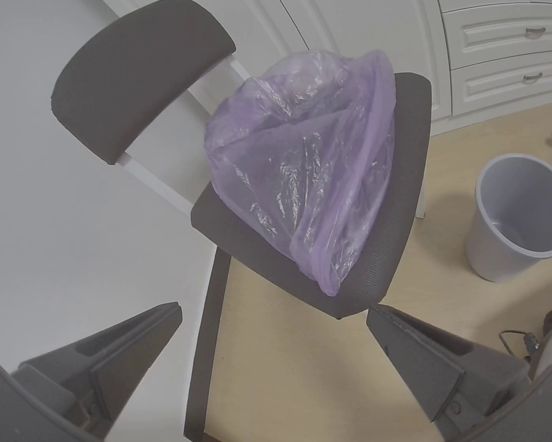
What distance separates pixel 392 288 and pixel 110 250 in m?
0.80

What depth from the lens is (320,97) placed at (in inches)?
10.81

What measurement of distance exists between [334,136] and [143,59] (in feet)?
1.22

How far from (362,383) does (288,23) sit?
95.0 centimetres

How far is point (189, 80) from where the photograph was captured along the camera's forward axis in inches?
13.33

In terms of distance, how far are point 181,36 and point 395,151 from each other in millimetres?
446

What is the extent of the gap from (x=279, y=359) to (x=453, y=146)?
0.94m

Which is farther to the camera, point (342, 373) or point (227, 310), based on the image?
point (227, 310)

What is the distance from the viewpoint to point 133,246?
21.99 inches

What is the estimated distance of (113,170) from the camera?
52.8cm

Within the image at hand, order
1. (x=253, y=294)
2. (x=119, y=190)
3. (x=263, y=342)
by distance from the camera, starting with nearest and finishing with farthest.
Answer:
(x=119, y=190) → (x=263, y=342) → (x=253, y=294)

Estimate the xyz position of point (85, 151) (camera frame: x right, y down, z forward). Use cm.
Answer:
(-57.1, -19.8, 45.0)

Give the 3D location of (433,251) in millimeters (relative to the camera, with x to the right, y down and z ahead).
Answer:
(439, 92, 489)

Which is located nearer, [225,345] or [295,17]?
[295,17]

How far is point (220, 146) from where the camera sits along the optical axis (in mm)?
213

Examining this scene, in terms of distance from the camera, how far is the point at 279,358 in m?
0.57

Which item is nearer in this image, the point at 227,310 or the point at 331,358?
the point at 331,358

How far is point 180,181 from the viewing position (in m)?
0.77

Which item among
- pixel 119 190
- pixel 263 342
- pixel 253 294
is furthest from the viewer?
pixel 253 294

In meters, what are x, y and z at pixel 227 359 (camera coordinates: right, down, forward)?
(-0.169, 0.502, 0.653)

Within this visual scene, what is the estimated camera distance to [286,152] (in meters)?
0.18

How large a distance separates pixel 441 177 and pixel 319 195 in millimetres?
676

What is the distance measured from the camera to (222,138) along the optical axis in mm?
224
